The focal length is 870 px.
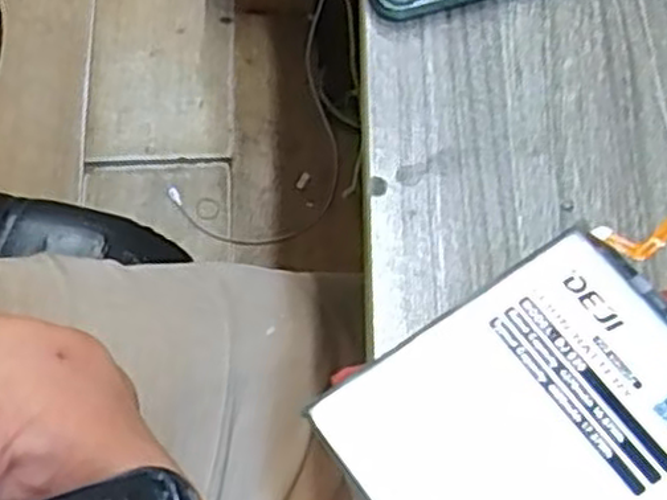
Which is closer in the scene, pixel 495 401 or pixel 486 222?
pixel 495 401

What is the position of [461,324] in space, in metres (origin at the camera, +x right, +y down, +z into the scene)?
(0.026, 0.015, 0.180)

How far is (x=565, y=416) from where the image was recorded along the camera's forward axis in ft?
0.567

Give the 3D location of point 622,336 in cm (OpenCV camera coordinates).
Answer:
(5.8, 1.8, 18.0)

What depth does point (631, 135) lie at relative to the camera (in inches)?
9.96

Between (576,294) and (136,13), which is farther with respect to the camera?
(136,13)

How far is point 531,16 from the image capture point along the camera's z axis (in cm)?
26.9

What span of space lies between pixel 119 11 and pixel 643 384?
1156mm

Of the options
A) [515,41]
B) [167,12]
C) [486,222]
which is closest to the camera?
[486,222]

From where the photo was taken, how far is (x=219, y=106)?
3.758 feet

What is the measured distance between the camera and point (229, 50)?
1.152 m

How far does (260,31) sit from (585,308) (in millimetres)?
1037

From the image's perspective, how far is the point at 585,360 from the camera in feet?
0.585

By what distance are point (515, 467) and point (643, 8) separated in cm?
16.2

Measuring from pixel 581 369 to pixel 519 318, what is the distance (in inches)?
0.62

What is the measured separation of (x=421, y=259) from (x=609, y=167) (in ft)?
0.196

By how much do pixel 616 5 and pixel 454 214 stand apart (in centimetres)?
8.5

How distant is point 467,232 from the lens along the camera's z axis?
0.784 feet

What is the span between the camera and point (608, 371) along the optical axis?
177 mm

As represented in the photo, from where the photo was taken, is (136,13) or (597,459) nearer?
(597,459)

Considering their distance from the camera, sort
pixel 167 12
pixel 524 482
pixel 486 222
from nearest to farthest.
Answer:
pixel 524 482 < pixel 486 222 < pixel 167 12

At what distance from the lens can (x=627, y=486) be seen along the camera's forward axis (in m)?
0.167

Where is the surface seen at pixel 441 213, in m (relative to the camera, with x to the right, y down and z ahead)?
(0.029, -0.010, 0.241)
